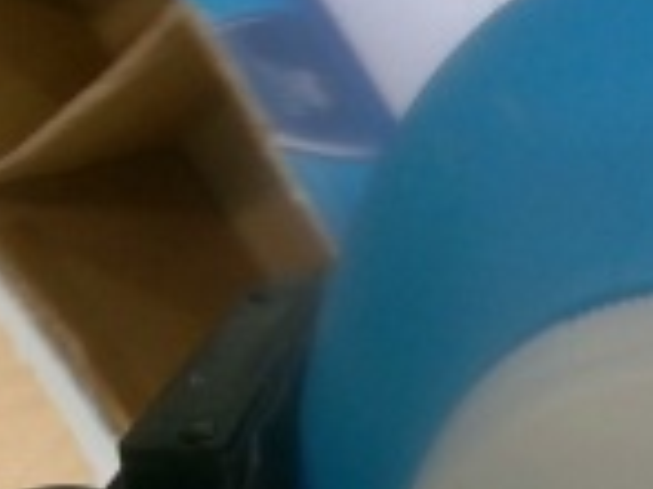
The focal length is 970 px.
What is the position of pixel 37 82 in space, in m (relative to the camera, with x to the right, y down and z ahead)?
(-0.108, -0.063, 0.404)

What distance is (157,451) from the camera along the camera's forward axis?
0.075m

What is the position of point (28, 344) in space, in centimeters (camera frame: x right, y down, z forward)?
(-14.5, 5.1, 52.1)

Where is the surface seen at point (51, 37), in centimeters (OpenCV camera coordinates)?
(-11.1, -8.6, 43.3)

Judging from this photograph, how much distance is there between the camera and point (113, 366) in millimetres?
338

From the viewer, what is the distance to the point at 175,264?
1.327ft

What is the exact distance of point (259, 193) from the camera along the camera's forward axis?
1.501ft

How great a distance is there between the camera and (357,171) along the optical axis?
34.3cm

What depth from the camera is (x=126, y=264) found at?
37.9 centimetres

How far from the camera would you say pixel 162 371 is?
0.355m

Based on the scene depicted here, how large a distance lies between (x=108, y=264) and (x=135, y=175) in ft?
0.194

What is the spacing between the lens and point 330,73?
0.386 metres

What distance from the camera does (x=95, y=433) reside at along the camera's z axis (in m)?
0.519
